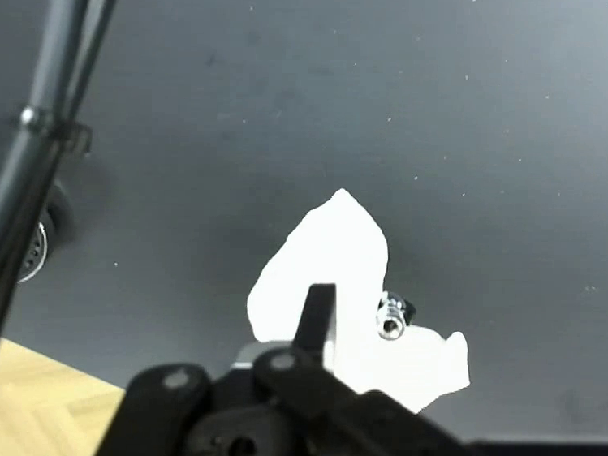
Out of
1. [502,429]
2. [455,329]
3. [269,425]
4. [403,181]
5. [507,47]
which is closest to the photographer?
[269,425]

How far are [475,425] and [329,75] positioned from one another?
0.393 m

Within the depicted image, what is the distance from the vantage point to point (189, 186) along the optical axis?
1.761 ft

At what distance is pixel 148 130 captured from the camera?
522 millimetres

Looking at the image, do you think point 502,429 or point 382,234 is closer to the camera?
point 382,234

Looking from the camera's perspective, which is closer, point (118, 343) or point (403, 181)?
point (403, 181)

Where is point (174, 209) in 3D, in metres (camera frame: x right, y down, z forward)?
(-0.111, -0.016, 0.547)

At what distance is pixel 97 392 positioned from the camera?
61.22 inches

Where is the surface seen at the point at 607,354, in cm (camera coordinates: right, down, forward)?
(30.8, 12.9, 56.8)

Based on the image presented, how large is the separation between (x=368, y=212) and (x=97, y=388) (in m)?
1.232

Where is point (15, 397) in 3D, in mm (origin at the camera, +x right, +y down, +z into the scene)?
(-700, 419, 1579)

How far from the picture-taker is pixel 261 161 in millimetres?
523

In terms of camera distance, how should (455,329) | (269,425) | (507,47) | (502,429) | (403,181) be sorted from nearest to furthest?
(269,425) → (507,47) → (403,181) → (455,329) → (502,429)

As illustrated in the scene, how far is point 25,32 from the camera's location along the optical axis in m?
0.503

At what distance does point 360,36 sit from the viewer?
47.6 centimetres

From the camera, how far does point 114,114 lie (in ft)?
1.705

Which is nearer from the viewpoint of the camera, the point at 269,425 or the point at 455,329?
the point at 269,425

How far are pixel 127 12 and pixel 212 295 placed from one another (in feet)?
0.827

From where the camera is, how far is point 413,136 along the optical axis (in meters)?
0.502

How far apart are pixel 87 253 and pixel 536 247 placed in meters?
0.410

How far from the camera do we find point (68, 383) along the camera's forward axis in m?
1.550

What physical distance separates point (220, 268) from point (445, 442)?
0.490 metres

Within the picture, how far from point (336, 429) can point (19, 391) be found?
167.8 cm
